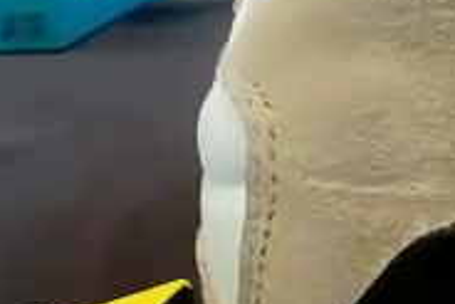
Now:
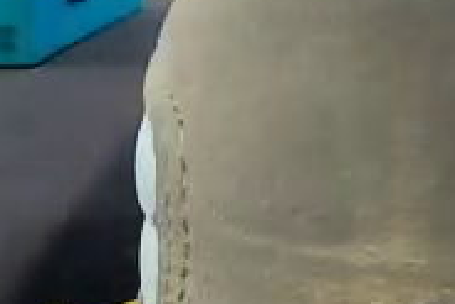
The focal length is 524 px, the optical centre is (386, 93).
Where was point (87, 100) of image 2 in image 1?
[117, 80]
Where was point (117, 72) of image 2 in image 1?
[146, 54]
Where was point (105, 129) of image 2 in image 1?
[137, 108]
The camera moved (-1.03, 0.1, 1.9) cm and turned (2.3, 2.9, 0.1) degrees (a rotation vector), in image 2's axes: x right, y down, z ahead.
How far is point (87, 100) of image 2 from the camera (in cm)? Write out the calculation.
Same point in image 1: (117, 80)
Lens distortion: too large to triangulate
Depth by eye ≈ 31.4 cm
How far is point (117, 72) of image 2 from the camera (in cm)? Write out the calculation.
Same point in image 1: (146, 54)
Lens distortion: too large to triangulate
Depth by eye ≈ 38.4 cm
